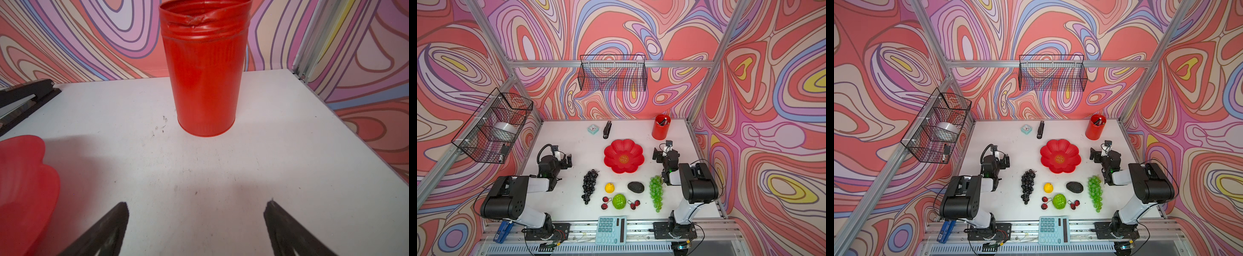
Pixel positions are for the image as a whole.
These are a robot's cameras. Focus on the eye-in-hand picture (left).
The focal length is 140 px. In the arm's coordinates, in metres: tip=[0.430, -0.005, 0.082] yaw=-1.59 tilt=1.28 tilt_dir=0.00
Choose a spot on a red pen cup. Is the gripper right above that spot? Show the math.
Red pen cup: pixel (205, 77)
Where the gripper would land: (199, 237)
Error right in the picture ≈ 0.014 m
Error up in the picture ≈ 0.120 m
Picture right, in the arm's axes = (cos(yaw), sin(yaw)) = (cos(-1.59), sin(-1.59)) = (-0.019, -1.000)
Picture up, in the arm's axes = (-sin(yaw), cos(yaw)) = (1.000, -0.019)
Move = error right * picture right + error up * picture up = 0.014 * (-0.019, -1.000) + 0.120 * (1.000, -0.019) = (0.120, -0.016) m
Target = tip + move = (0.430, -0.005) + (0.120, -0.016) = (0.550, -0.021) m
Distance to move = sqrt(0.120^2 + (-0.016)^2) = 0.121 m
Lined up (within 0.02 m)? 0.121 >= 0.02, so no
